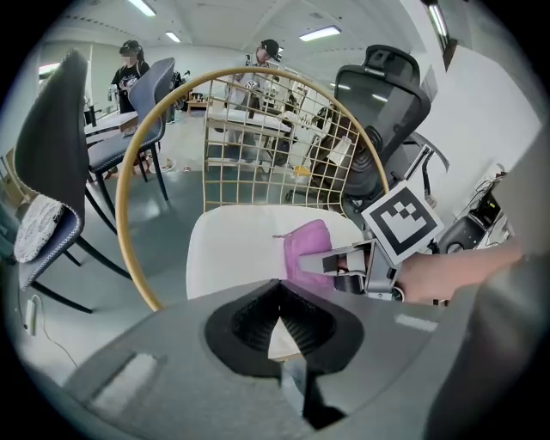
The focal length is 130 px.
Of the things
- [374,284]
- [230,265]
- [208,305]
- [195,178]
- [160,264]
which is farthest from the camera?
[195,178]

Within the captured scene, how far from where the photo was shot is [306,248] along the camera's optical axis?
207mm

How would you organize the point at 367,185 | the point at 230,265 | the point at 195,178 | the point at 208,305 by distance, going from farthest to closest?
the point at 195,178 > the point at 367,185 > the point at 230,265 > the point at 208,305

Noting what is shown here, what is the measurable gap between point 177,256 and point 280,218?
0.583 metres

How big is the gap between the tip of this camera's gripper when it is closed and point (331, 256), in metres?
0.074

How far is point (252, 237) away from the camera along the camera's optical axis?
232mm

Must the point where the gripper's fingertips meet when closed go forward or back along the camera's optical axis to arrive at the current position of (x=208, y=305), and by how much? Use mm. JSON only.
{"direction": "back", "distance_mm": 51}

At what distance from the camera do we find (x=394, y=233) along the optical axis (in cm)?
9.8

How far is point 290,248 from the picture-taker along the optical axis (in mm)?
225

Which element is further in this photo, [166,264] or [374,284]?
[166,264]

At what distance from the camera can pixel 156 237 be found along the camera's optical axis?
0.545 m

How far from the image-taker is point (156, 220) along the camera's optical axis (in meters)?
0.601

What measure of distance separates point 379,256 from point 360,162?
2.325 ft

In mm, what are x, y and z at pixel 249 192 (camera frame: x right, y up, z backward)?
(-232, 206, -1062)

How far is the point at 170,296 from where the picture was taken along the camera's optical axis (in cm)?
41.4

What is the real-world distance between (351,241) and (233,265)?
284 millimetres

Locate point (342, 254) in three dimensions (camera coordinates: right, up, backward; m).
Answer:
(0.081, -0.047, -0.148)

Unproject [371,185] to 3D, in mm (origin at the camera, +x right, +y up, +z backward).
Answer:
(504, 173, -595)

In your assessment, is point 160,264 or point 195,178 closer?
point 160,264

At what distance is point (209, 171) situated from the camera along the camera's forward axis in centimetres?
107.7

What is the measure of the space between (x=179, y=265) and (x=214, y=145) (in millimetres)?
1123

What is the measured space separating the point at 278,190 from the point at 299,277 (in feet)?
3.330

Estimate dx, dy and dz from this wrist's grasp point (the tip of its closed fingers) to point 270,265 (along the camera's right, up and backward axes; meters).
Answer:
(-0.020, -0.028, -0.100)

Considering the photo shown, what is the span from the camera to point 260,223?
10.54 inches

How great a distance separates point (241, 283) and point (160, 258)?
627 mm

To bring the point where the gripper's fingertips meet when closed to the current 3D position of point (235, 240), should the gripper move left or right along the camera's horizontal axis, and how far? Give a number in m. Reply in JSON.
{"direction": "left", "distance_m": 0.079}

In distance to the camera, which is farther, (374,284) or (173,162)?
(173,162)
